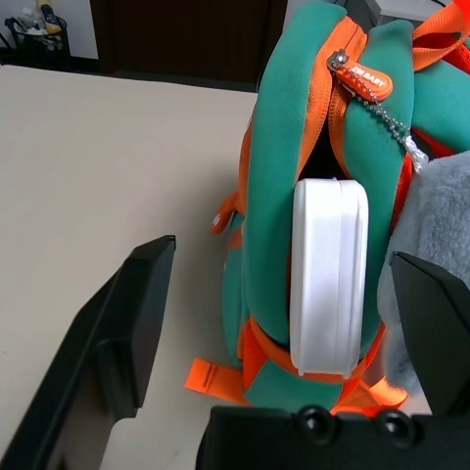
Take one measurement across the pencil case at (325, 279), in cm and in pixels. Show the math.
True size ≈ 3.0 cm
Edge pixels: (291, 278), (364, 282)
Size in pixels = √((364 - 291)² + (282 - 278)²) = 73 px
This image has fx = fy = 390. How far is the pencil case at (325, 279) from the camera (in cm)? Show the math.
Distance = focal length · true size / size in pixels = 390 · 3.0 / 73 = 16.0 cm
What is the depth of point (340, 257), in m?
0.155
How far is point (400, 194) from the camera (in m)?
0.162
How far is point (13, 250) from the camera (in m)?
0.370
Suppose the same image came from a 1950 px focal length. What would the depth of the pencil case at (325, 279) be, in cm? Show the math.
Distance = focal length · true size / size in pixels = 1950 · 3.0 / 73 = 80.1 cm
